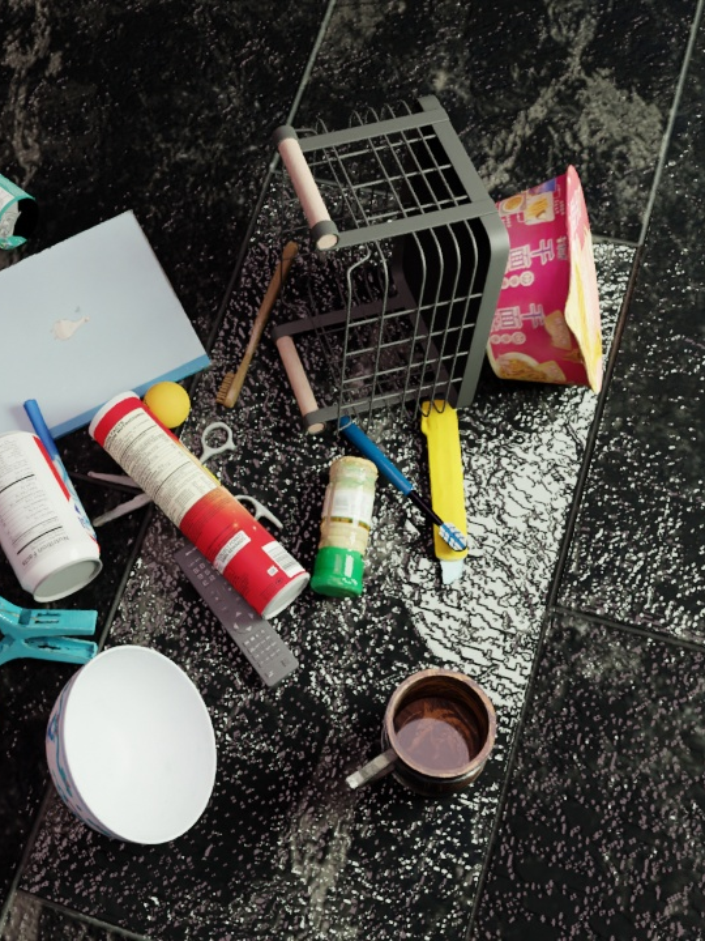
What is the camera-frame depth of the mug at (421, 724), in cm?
86.5
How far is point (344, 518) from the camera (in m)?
0.94
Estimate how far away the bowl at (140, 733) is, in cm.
90.2
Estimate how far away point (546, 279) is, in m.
0.91
